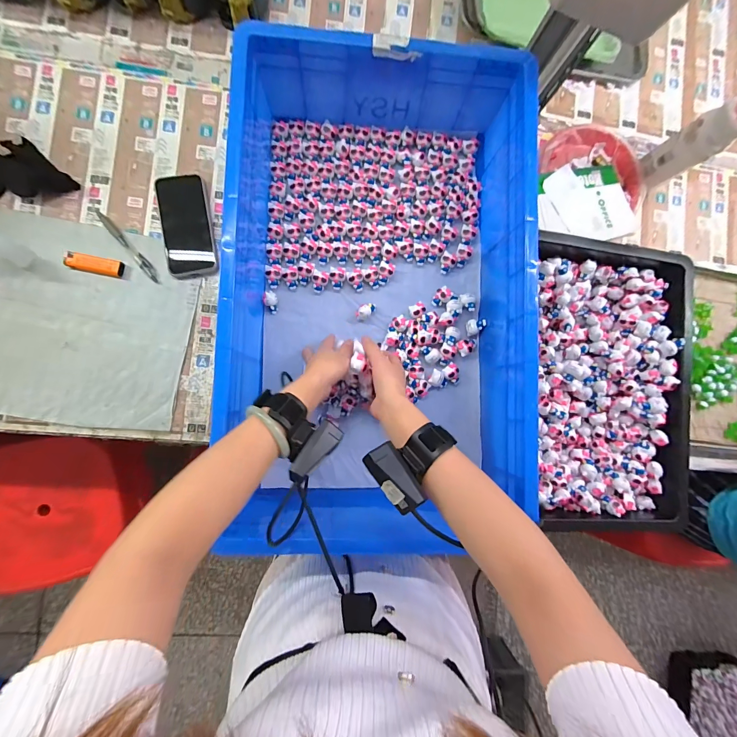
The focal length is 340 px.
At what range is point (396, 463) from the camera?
344 millimetres

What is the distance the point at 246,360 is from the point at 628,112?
88.1 centimetres

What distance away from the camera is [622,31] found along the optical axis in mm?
400

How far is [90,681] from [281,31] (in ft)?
2.140

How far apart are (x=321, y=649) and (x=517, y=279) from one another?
1.515 ft

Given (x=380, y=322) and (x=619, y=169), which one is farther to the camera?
(x=619, y=169)

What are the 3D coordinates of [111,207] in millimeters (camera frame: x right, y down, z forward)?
(-419, -263, 552)

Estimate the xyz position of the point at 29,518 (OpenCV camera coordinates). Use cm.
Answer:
(-72.2, 32.0, 72.2)

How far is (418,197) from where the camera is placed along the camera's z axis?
568 mm

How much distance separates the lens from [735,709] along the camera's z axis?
4.763 ft

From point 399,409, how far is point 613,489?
430 mm

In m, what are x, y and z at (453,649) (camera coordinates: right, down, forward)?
(0.093, 0.310, 0.373)

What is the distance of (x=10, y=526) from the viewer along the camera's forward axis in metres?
0.717

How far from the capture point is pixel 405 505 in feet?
1.096

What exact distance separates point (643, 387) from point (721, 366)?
9.82 inches

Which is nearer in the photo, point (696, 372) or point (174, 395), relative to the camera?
point (174, 395)

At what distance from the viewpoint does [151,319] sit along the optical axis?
1.781ft

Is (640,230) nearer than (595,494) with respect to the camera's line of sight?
No

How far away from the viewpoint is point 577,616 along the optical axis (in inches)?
9.57

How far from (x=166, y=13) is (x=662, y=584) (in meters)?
2.448

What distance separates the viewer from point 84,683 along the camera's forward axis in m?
0.167
